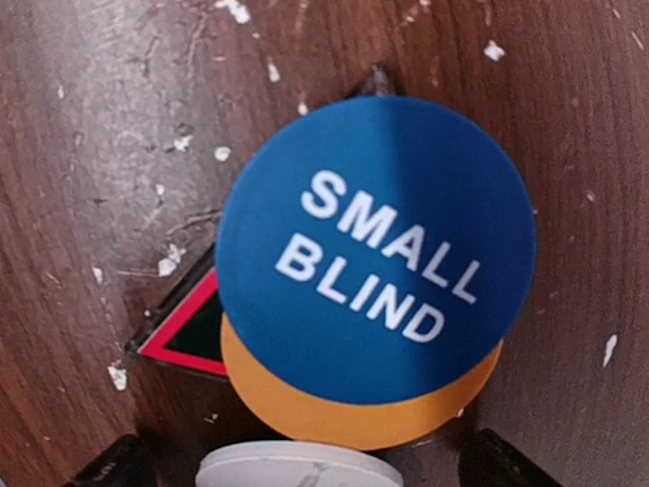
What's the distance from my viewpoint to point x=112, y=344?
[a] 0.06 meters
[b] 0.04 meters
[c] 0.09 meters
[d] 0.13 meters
c
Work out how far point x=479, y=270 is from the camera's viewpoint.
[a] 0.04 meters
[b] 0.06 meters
b
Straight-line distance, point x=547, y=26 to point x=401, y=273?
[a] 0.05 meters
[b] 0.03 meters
a
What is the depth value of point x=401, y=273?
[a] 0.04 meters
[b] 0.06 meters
b
